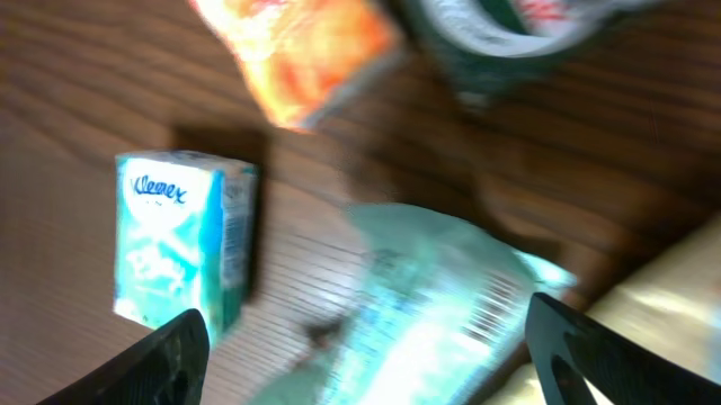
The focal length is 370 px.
If the camera pans left, will the packet located at [186, 190] drift toward the middle of the frame?
Yes

If the mint-green plastic wipes pack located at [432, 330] and the packet located at [186, 190] were both pushed rightward across the camera's view, which of the mint-green plastic wipes pack or the packet located at [186, 190] would be in the lead?
The mint-green plastic wipes pack

Reading the image from its top edge downward, does the packet located at [186, 190] come after the mint-green plastic wipes pack?
No

